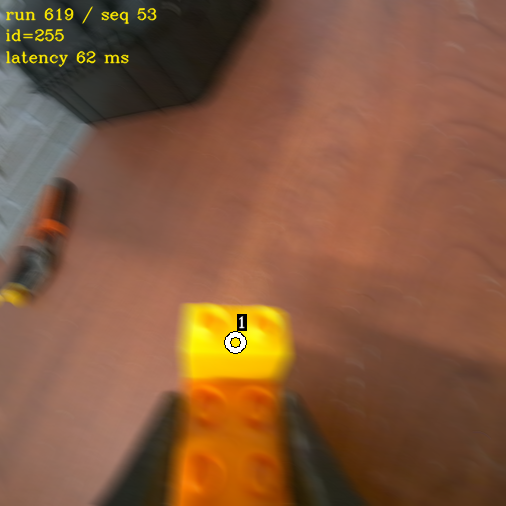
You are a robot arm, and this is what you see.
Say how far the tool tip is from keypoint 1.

Estimated at 1.0 inches.

